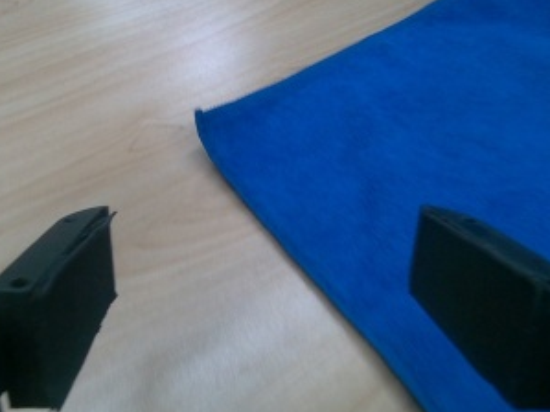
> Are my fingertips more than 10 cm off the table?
Nope
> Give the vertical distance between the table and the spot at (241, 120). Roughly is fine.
~0 cm
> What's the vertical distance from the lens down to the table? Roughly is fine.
~15 cm
